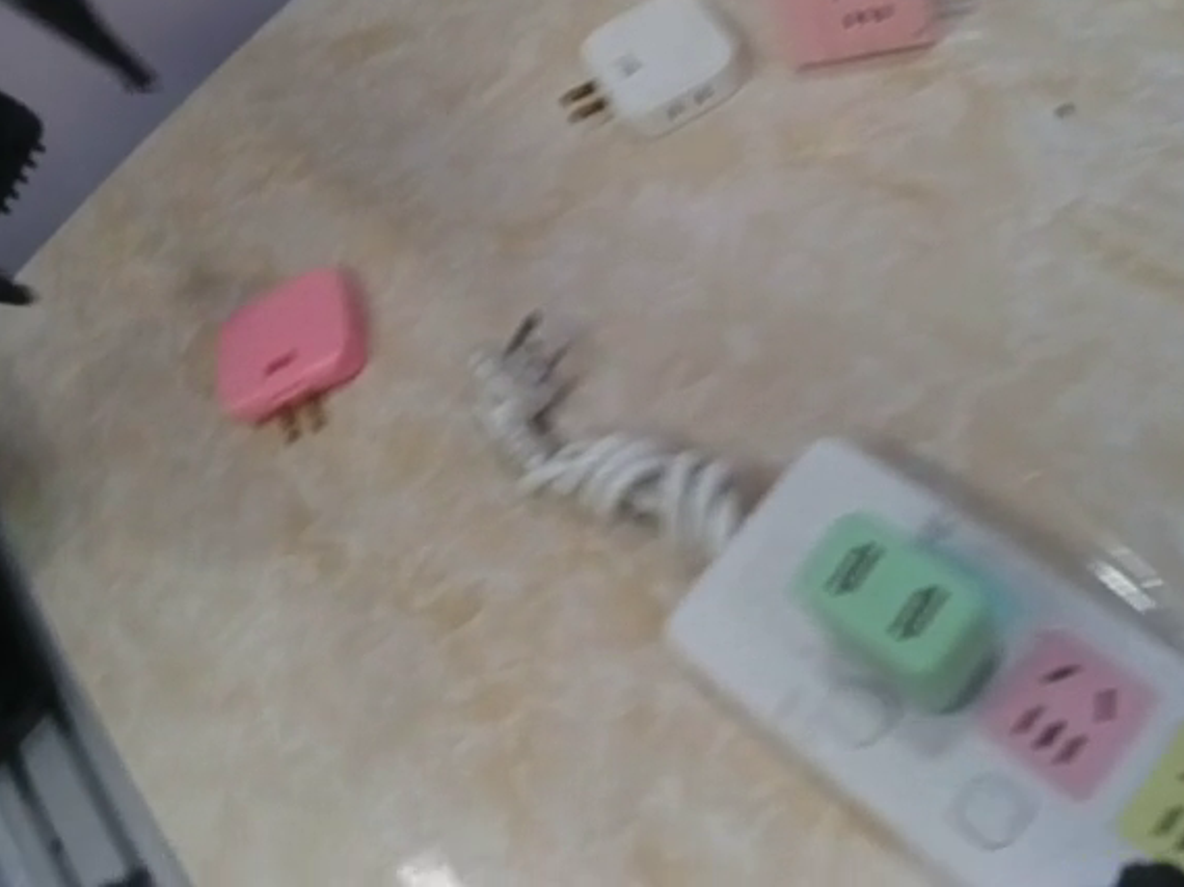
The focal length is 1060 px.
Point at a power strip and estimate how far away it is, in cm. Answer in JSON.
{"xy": [1097, 753], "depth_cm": 23.7}
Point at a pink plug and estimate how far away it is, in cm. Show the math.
Location: (293, 341)
Endpoints: (243, 418), (344, 273)
Apparent span = sqrt((344 - 243)^2 + (418 - 273)^2) = 177 px
Real span ≈ 7.4 cm
Depth = focal length * real span / apparent span = 1060 * 7.4 / 177 = 44.3 cm
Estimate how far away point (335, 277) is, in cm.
43.6
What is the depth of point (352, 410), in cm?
41.7
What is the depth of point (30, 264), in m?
0.57
